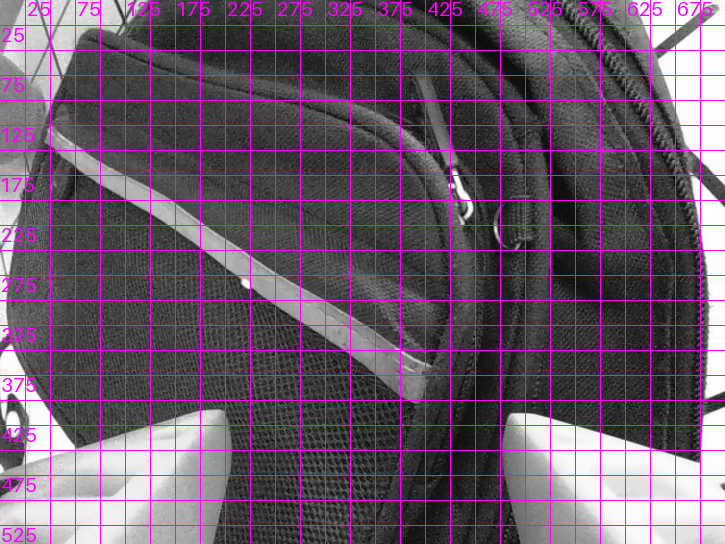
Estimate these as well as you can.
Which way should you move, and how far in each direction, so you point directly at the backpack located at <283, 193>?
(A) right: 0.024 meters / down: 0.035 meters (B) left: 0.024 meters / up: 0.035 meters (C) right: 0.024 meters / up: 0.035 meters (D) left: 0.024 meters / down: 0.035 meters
B
